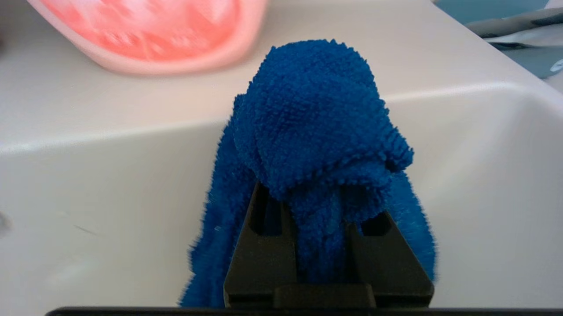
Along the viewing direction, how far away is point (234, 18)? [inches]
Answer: In this image, the depth of point (234, 18) is roughly 4.9 inches.
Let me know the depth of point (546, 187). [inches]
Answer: The camera sees point (546, 187) at a depth of 5.6 inches.
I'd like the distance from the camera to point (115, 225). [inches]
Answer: Point (115, 225) sits 5.8 inches from the camera.
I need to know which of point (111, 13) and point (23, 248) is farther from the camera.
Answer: Between point (111, 13) and point (23, 248), the object deeper in the scene is point (23, 248).
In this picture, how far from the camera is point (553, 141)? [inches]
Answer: Point (553, 141) has a depth from the camera of 5.6 inches.
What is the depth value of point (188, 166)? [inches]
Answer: The range from the camera to point (188, 166) is 5.6 inches.
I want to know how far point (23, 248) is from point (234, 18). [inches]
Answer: Point (23, 248) and point (234, 18) are 6.1 inches apart.
